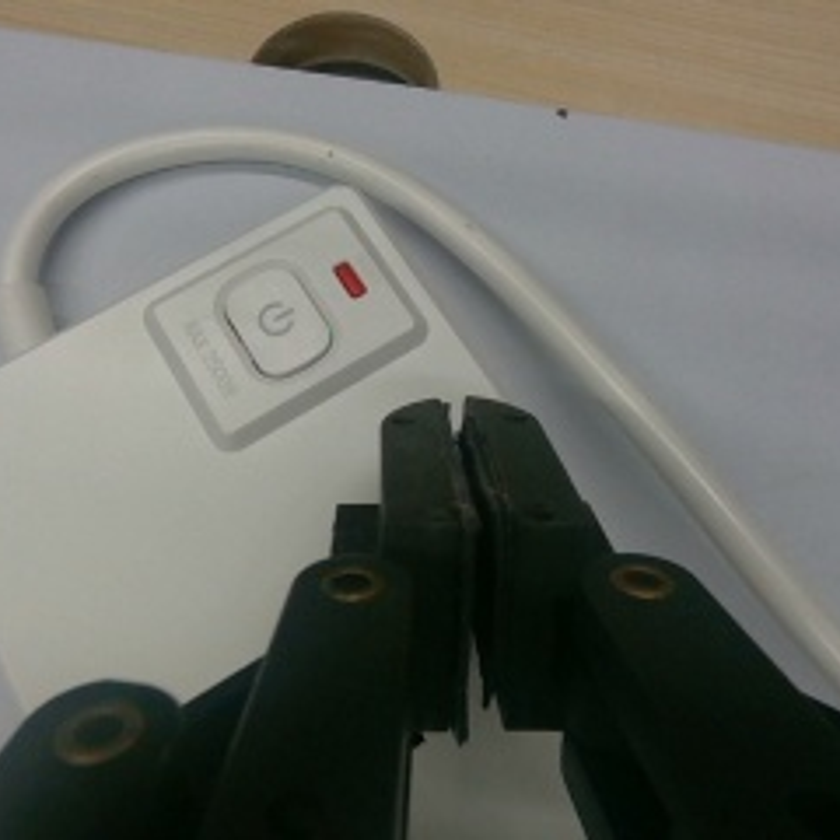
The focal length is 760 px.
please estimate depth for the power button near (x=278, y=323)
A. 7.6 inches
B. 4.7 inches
B
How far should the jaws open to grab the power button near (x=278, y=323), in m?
0.012 metres
